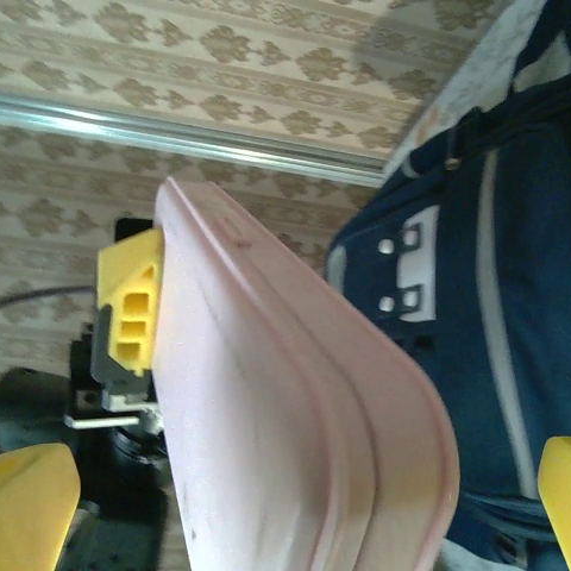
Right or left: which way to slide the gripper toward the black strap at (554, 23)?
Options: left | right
right
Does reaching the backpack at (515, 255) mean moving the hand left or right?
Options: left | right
right
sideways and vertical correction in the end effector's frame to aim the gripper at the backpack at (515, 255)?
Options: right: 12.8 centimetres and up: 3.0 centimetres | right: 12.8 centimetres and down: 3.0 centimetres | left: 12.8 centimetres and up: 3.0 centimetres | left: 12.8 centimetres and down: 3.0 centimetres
right: 12.8 centimetres and down: 3.0 centimetres
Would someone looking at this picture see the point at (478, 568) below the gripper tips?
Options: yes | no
yes
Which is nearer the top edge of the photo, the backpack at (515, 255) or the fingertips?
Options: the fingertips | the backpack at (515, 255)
the backpack at (515, 255)
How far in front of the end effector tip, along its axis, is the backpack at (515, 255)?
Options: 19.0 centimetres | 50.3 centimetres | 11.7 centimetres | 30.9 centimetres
19.0 centimetres
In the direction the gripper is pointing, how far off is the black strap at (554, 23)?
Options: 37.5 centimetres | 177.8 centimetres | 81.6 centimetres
37.5 centimetres
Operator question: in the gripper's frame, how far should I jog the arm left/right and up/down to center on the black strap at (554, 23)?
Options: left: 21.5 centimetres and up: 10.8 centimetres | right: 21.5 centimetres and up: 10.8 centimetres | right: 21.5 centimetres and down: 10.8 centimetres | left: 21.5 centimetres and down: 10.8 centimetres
right: 21.5 centimetres and up: 10.8 centimetres
